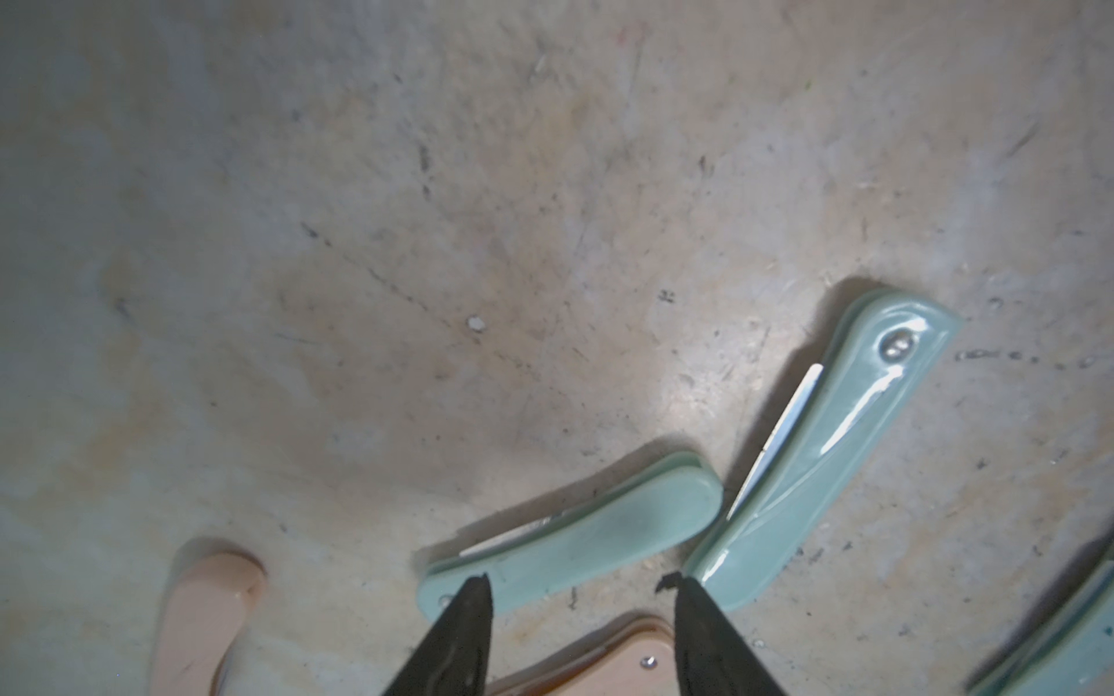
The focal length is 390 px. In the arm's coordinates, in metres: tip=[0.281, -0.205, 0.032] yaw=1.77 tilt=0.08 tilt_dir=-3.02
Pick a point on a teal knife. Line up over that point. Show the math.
Teal knife: at (579, 543)
Spot straight below the gripper: (569, 523)
Offset right in the picture ≈ 0.003 m
Offset up in the picture ≈ -0.006 m
Picture right, in the arm's axes = (cos(yaw), sin(yaw)) = (cos(1.77), sin(1.77)) = (-0.198, 0.980)
Picture up, in the arm's axes = (-sin(yaw), cos(yaw)) = (-0.980, -0.198)
Move = offset right * picture right + offset up * picture up = 0.003 * (-0.198, 0.980) + (-0.006) * (-0.980, -0.198) = (0.005, 0.004) m
New position = tip + move = (0.281, -0.205) + (0.005, 0.004) = (0.286, -0.201) m
Length of the move = sqrt(0.005^2 + 0.004^2) = 0.006 m
Lined up before the move (within 0.02 m)? 0.006 < 0.02, so yes
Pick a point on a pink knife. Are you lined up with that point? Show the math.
Pink knife: at (608, 663)
Spot straight below the gripper: (569, 523)
Offset right in the picture ≈ 0.013 m
Offset up in the picture ≈ -0.054 m
Picture right, in the arm's axes = (cos(yaw), sin(yaw)) = (cos(1.77), sin(1.77)) = (-0.198, 0.980)
Picture up, in the arm's axes = (-sin(yaw), cos(yaw)) = (-0.980, -0.198)
Move = offset right * picture right + offset up * picture up = 0.013 * (-0.198, 0.980) + (-0.054) * (-0.980, -0.198) = (0.050, 0.023) m
New position = tip + move = (0.281, -0.205) + (0.050, 0.023) = (0.331, -0.182) m
Length of the move = sqrt(0.050^2 + 0.023^2) = 0.055 m
Lined up (within 0.02 m)? 0.055 >= 0.02, so no
